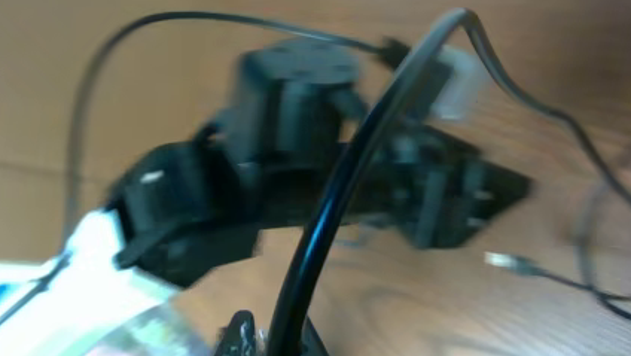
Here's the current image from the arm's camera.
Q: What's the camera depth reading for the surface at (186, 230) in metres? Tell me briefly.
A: 0.269m, roughly.
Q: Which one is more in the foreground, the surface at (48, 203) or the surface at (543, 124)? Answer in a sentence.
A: Pretty sure it's the surface at (543, 124).
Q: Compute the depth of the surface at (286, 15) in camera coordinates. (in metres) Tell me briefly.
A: Looks like 0.868m.
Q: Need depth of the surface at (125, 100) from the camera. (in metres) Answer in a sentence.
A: I'd estimate 0.958m.
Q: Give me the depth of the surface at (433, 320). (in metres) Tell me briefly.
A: 0.561m from the camera.
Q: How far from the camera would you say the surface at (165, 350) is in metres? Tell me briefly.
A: Looks like 1.180m.
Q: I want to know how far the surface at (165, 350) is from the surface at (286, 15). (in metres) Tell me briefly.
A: Close to 0.855m.
